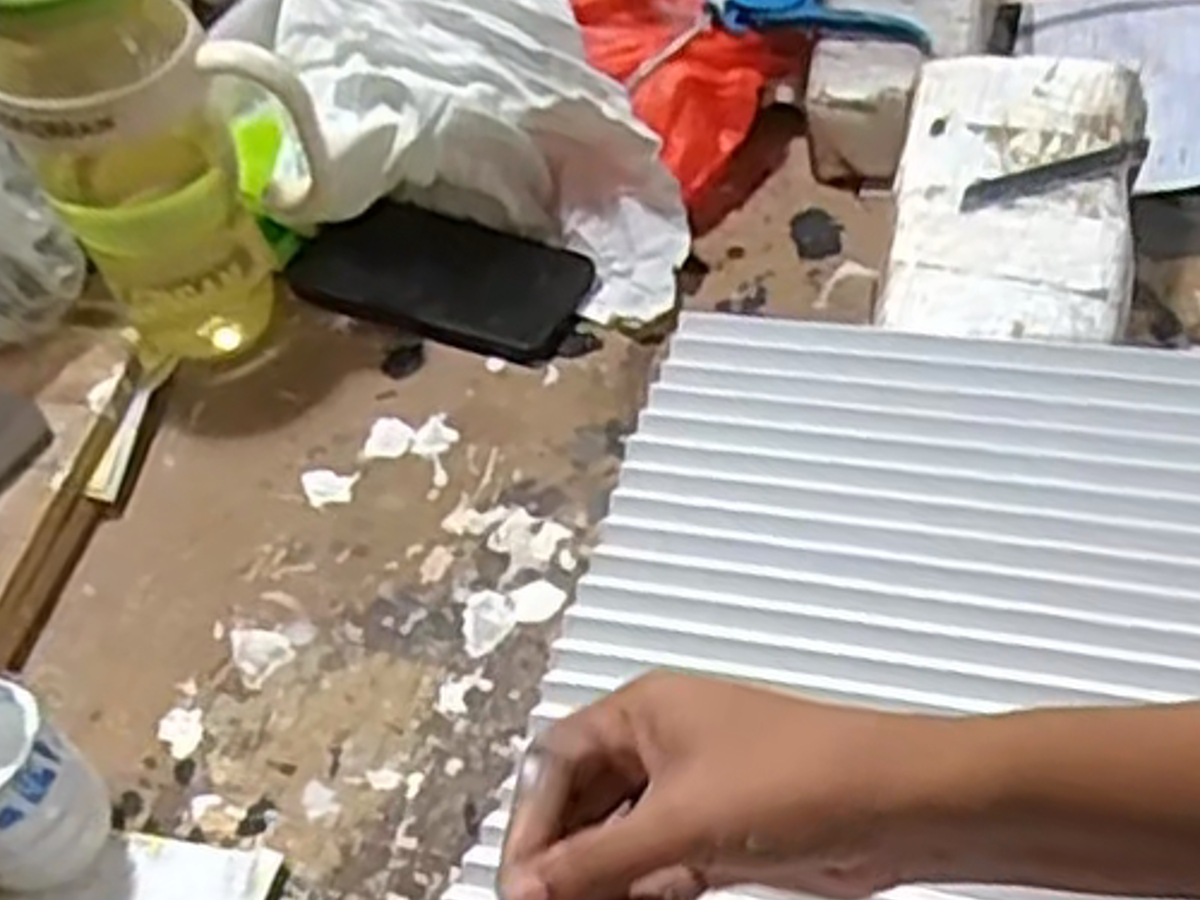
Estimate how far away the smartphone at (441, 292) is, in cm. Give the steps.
Edge pixels: (307, 240), (578, 320)
Physical size across the view ≈ 16.6 cm
Size in pixels = √((578 - 307)² + (320 - 240)²) = 283 px
Focal length ≈ 1450 px
Depth = focal length × physical size / size in pixels = 1450 × 16.6 / 283 = 85.1 cm
